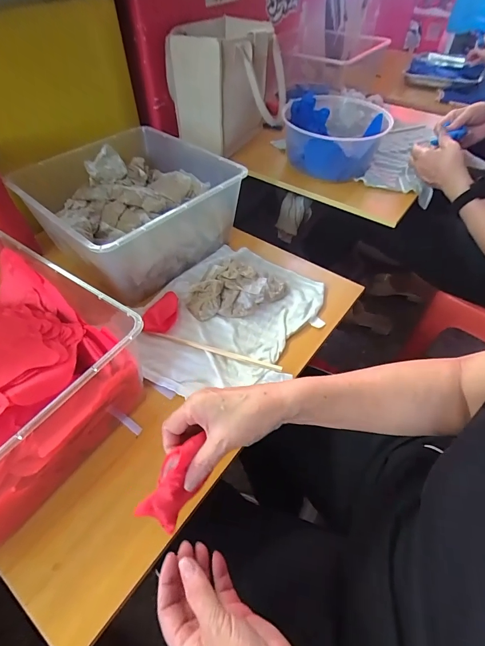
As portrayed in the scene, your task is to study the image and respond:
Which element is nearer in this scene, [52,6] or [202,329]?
[202,329]

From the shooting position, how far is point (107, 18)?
654 mm

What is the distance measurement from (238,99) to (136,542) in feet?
2.811

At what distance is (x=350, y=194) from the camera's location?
716 millimetres

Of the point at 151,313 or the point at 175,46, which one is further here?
the point at 175,46

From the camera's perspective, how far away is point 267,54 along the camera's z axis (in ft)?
2.373

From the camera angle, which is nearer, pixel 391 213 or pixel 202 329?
pixel 202 329

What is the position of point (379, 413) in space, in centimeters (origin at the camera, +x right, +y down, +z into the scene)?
(13.9, 9.2, 35.0)

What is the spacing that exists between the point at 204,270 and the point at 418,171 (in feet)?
1.606

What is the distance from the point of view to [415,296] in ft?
4.047

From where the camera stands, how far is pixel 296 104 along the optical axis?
0.780 m

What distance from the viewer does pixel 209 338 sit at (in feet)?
1.714

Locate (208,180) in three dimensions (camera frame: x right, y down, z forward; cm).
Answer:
(-6.6, -27.4, 66.5)

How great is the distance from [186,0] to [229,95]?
212 mm

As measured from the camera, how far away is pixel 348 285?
2.005 ft

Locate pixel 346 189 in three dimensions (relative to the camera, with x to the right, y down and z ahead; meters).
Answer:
(0.221, -0.283, 0.730)

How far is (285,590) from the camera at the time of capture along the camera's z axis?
373 mm

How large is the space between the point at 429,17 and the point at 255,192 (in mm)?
1618

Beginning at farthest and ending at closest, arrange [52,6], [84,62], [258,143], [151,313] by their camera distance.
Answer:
[258,143], [84,62], [52,6], [151,313]

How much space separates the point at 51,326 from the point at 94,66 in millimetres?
593

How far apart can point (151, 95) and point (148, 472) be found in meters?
0.816

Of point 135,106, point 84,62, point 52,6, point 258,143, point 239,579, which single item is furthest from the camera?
point 258,143

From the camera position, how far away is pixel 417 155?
0.687 meters
